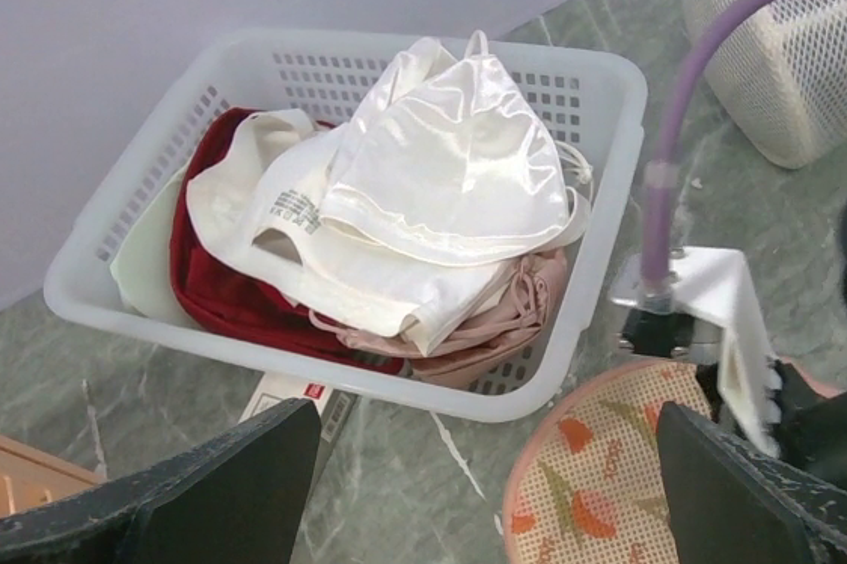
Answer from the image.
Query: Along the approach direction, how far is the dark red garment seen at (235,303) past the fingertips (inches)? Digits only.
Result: 8.9
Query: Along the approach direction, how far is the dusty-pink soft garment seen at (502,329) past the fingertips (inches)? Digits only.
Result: 6.9
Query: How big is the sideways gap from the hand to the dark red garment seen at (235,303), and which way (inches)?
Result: 7.5 left
